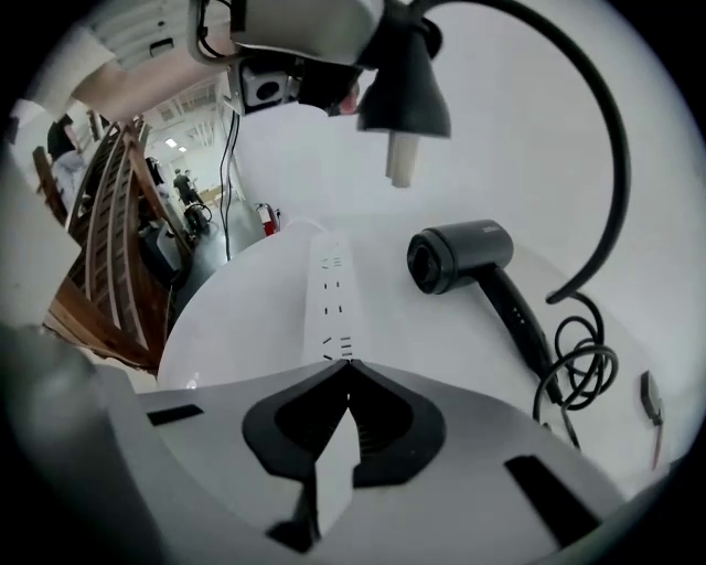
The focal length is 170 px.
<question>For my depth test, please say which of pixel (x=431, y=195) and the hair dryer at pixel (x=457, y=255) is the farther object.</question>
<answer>pixel (x=431, y=195)</answer>
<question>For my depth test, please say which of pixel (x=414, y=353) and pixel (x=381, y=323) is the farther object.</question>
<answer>pixel (x=381, y=323)</answer>
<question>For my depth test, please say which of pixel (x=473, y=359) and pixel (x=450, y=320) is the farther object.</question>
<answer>pixel (x=450, y=320)</answer>
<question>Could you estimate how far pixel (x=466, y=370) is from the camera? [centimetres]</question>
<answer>12.9</answer>
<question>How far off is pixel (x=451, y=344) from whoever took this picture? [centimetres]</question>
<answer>14.9</answer>
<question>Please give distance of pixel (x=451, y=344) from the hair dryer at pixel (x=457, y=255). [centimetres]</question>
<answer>8.9</answer>
